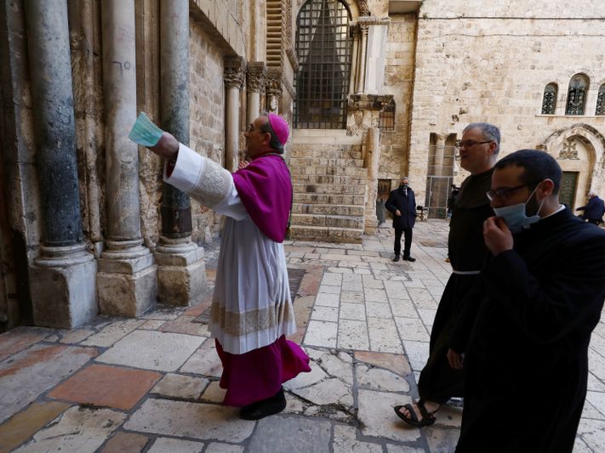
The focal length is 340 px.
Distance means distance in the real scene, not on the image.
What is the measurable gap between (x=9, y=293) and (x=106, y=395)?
1.72 metres

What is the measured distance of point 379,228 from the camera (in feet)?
39.0

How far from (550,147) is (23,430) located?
19791mm

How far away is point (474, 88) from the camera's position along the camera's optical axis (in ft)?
52.0

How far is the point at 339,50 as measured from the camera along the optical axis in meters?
13.8

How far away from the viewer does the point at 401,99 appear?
16374 millimetres

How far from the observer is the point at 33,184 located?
3.00 meters

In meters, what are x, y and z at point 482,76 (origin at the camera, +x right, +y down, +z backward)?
(8.36, -6.98, -15.79)

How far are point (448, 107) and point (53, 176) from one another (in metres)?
16.6

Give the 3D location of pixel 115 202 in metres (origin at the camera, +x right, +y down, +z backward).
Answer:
(-1.91, -0.24, -3.43)

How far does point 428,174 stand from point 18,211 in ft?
53.4

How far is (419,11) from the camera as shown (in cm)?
1543

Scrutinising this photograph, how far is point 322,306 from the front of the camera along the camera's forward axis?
158 inches

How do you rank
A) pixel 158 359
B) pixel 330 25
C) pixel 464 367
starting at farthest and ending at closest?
pixel 330 25 > pixel 158 359 > pixel 464 367

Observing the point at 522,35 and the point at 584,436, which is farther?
the point at 522,35

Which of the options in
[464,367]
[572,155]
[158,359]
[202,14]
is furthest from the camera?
[572,155]

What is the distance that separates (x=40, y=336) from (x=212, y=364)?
159cm

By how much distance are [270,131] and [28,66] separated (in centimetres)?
252

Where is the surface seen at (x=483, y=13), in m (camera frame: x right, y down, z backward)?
(8.14, -9.60, -15.30)

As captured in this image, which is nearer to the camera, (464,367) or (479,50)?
(464,367)

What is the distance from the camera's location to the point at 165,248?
3800 millimetres

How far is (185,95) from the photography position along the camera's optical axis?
3776 mm

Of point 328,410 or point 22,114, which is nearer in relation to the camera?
point 328,410
